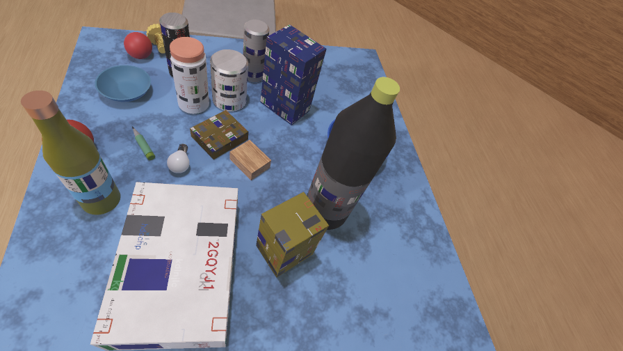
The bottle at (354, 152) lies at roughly 0.43 m from the camera.
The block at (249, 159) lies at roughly 0.64 m from the camera.
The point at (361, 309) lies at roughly 0.55 m from the camera.
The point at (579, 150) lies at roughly 2.33 m from the camera.
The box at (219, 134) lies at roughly 0.66 m from the camera.
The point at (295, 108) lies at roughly 0.70 m from the camera.
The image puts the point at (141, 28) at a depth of 2.12 m.
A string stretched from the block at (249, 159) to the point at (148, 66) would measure 0.35 m.
